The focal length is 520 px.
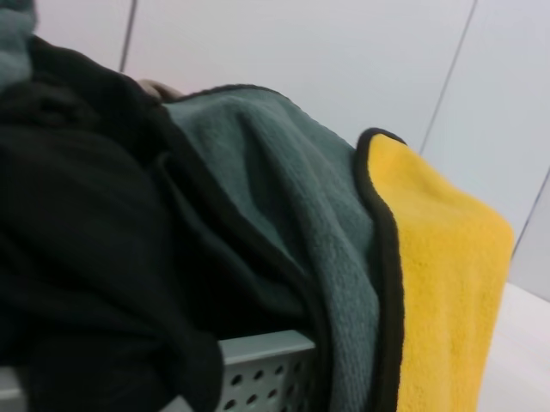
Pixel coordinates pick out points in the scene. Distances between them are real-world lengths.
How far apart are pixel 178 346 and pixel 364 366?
77mm

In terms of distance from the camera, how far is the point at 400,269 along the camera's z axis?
208 millimetres

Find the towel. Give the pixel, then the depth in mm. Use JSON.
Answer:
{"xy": [438, 283], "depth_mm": 213}

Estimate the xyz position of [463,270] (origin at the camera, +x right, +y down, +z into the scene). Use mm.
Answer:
(83, 27, 225)

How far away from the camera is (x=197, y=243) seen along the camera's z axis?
0.182 metres

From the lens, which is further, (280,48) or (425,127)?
(425,127)

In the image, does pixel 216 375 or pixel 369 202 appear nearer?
pixel 216 375

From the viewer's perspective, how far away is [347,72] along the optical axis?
0.491 metres

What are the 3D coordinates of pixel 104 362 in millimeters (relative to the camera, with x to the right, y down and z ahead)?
(-39, 36, 124)

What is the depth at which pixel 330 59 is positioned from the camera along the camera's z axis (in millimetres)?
472

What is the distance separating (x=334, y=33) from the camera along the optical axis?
462 millimetres

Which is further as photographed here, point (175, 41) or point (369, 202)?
point (175, 41)

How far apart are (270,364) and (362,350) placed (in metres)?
0.033

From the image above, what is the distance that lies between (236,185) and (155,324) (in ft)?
0.307

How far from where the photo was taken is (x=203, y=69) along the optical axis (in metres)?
0.401

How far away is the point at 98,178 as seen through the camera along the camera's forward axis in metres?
0.145

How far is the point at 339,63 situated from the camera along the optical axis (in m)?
0.481

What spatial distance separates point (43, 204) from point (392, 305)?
126mm
